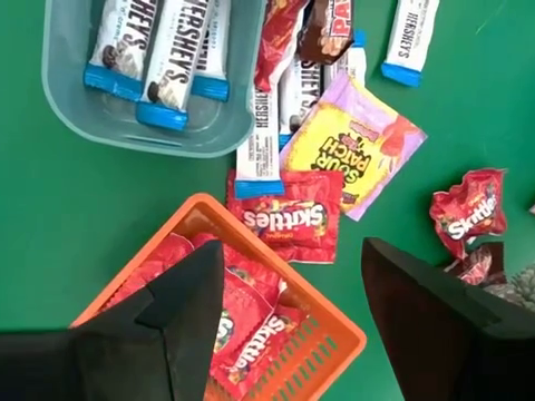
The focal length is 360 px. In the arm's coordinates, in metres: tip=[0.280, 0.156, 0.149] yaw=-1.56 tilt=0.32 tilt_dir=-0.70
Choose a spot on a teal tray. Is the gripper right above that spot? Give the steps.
Teal tray: at (97, 115)
Going straight down, the gripper lands at: (226, 202)
Offset right in the picture: about -0.077 m
Offset up in the picture: about 0.055 m
Picture right, in the arm's axes = (cos(yaw), sin(yaw)) = (cos(-1.56), sin(-1.56)) = (0.011, -1.000)
Picture up, in the arm's axes = (-sin(yaw), cos(yaw)) = (1.000, 0.011)
Move = offset right * picture right + offset up * picture up = -0.077 * (0.011, -1.000) + 0.055 * (1.000, 0.011) = (0.054, 0.078) m
Goal = tip + move = (0.280, 0.156) + (0.054, 0.078) = (0.334, 0.234) m
Distance to move = sqrt(0.054^2 + 0.078^2) = 0.095 m
Lined up (within 0.02 m)? 0.095 >= 0.02, so no
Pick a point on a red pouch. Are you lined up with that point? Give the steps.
Red pouch: at (466, 213)
Going straight down, the gripper lands at: (226, 202)
Offset right in the picture: about 0.188 m
Offset up in the picture: about -0.012 m
Picture right, in the arm's axes = (cos(yaw), sin(yaw)) = (cos(-1.56), sin(-1.56)) = (0.011, -1.000)
Picture up, in the arm's axes = (-sin(yaw), cos(yaw)) = (1.000, 0.011)
Move = offset right * picture right + offset up * picture up = 0.188 * (0.011, -1.000) + (-0.012) * (1.000, 0.011) = (-0.010, -0.188) m
Goal = tip + move = (0.280, 0.156) + (-0.010, -0.188) = (0.270, -0.032) m
Distance to move = sqrt((-0.010)^2 + (-0.188)^2) = 0.188 m
Lined up (within 0.02 m)? 0.188 >= 0.02, so no
